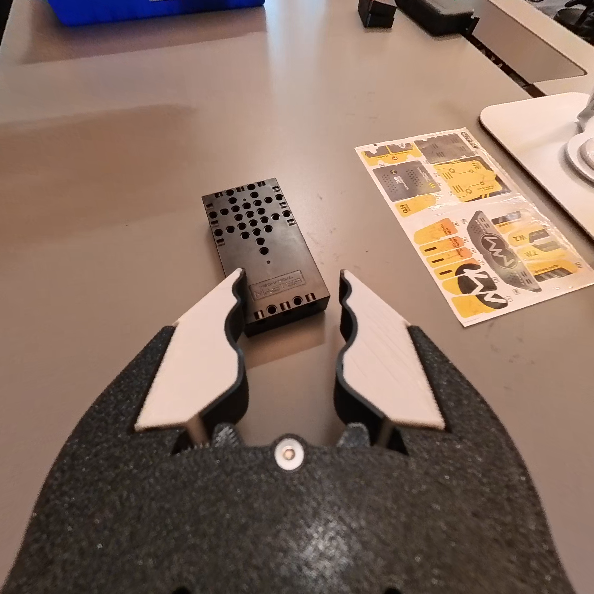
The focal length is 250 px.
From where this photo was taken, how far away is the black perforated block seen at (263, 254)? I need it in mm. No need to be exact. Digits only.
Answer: 168
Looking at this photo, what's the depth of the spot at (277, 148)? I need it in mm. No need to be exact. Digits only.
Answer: 239
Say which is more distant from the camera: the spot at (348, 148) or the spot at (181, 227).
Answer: spot at (348, 148)
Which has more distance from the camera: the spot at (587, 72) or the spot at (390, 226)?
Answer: spot at (587, 72)
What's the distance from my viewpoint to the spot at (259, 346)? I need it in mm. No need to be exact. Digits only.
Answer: 161
